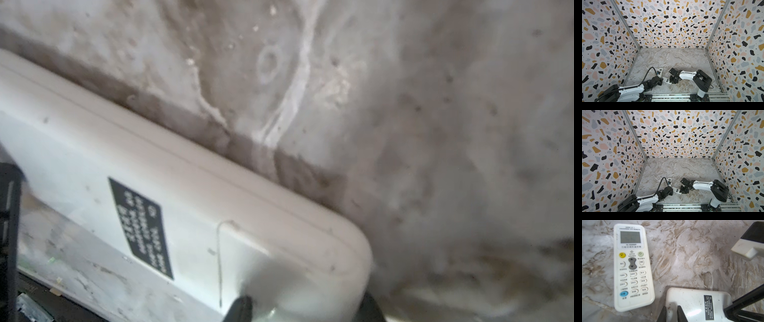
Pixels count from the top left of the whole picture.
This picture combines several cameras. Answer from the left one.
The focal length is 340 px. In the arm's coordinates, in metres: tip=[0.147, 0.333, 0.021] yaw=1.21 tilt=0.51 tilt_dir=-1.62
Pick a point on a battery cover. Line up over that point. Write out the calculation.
Battery cover: pixel (292, 254)
Spot straight below the gripper: (297, 313)
Gap right in the image: about 0.000 m
Gap up in the image: about 0.030 m
Image right, in the arm's axes = (cos(yaw), sin(yaw)) = (cos(1.21), sin(1.21)) = (0.353, 0.936)
Image up, in the arm's axes = (-sin(yaw), cos(yaw)) = (-0.936, 0.353)
Move = gap right * image right + gap up * image up = 0.000 * (0.353, 0.936) + 0.030 * (-0.936, 0.353) = (-0.028, 0.011) m
Goal = tip + move = (0.147, 0.333) + (-0.028, 0.011) = (0.119, 0.344) m
Distance to move = sqrt((-0.028)^2 + 0.011^2) = 0.030 m
Lined up before the move (within 0.02 m)? 0.030 >= 0.02, so no
